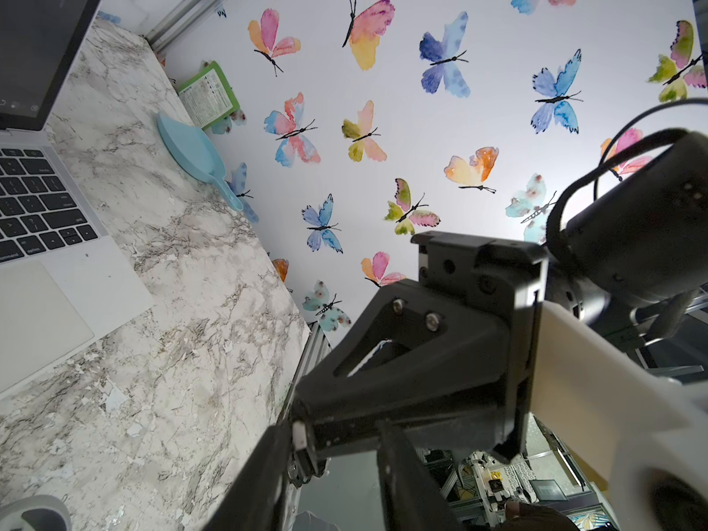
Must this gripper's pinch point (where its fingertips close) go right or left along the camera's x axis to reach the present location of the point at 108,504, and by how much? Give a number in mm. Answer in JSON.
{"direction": "left", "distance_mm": 212}

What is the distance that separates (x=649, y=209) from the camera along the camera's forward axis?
135mm

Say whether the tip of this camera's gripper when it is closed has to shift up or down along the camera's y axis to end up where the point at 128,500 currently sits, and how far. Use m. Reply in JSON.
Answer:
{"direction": "down", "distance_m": 0.155}

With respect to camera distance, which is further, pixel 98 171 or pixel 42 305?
pixel 98 171

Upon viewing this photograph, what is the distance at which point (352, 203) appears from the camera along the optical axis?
0.745 metres

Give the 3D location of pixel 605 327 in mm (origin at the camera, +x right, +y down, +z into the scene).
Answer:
(131, 30, 165)

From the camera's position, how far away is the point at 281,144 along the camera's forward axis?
0.715m

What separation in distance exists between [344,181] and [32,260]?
58.1 centimetres

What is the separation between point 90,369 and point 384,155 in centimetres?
64.0

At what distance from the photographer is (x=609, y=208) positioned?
149 millimetres

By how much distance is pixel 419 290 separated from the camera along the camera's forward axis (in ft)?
0.453

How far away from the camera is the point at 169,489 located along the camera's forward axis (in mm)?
299

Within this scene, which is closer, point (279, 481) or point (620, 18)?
point (279, 481)

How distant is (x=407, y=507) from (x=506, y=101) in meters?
0.761

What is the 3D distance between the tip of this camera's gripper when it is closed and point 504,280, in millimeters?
78

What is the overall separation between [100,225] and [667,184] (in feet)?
1.553

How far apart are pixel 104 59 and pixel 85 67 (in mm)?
62

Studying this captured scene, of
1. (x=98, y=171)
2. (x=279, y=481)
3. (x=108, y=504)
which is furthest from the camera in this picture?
(x=98, y=171)

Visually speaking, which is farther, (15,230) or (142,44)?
(142,44)

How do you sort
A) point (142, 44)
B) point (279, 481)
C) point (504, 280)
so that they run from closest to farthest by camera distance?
point (279, 481) < point (504, 280) < point (142, 44)

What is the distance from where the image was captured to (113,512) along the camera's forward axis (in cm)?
24.6

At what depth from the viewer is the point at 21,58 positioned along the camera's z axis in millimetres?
248

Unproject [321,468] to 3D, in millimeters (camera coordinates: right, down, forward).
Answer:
(-11, 64, 99)

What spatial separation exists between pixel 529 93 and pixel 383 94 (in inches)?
11.67

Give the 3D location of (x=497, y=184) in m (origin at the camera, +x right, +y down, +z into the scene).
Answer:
(0.322, -0.171, 0.706)

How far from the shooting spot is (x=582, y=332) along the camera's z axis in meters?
0.103

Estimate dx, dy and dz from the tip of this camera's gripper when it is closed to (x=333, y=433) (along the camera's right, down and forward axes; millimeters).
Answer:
(0, 2, 7)
